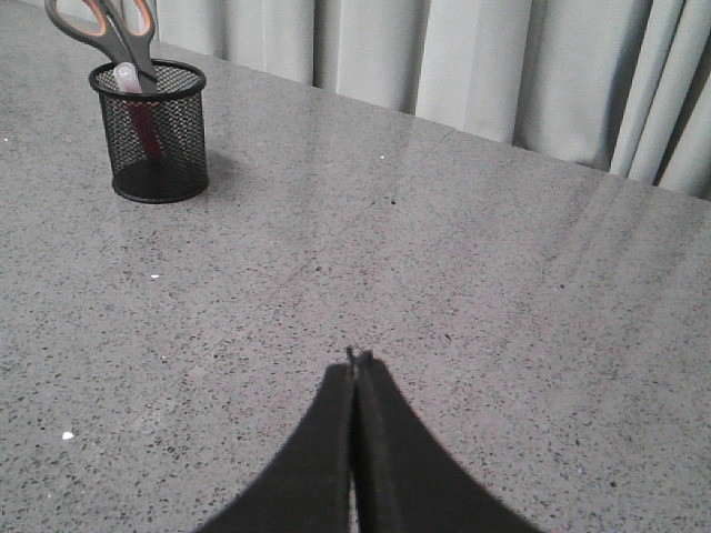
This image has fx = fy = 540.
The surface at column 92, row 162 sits 20.5 inches from the camera.
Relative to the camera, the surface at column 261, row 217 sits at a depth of 18.6 inches.
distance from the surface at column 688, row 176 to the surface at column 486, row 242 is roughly 11.5 inches
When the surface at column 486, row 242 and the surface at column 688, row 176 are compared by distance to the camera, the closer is the surface at column 486, row 242.
